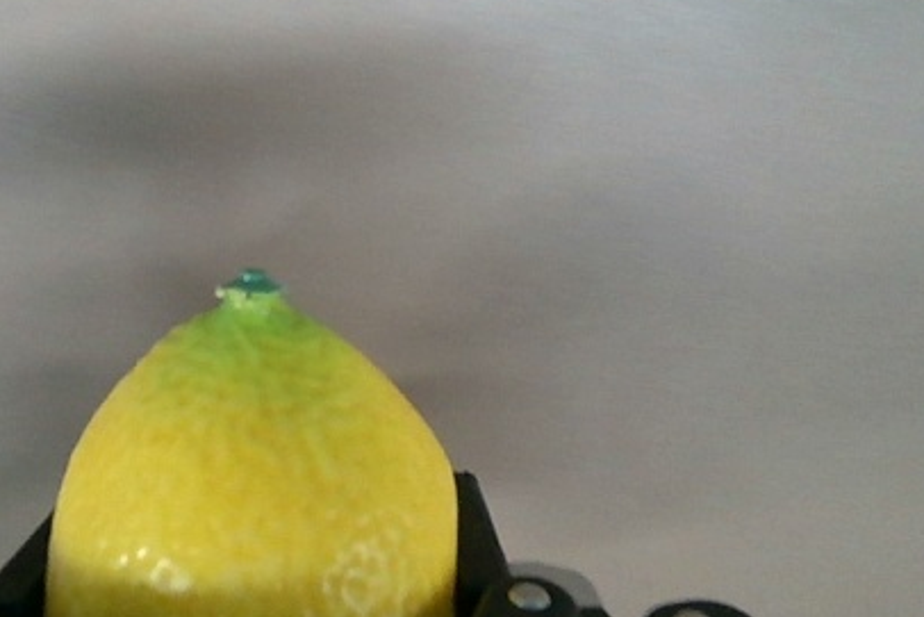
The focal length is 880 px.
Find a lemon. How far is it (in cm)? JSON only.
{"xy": [251, 554], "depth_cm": 10.9}
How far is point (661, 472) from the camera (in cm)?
21.7
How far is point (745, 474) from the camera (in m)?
0.21
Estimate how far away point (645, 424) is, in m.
0.21
